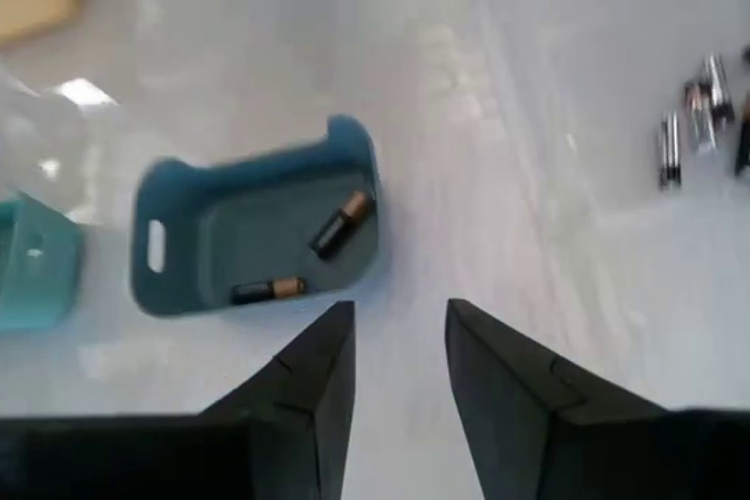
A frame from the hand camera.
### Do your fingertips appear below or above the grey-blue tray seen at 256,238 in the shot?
below

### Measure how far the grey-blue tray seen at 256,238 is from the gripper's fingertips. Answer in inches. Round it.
about 9 in

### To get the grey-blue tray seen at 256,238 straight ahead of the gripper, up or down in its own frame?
down

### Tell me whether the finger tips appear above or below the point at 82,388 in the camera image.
above

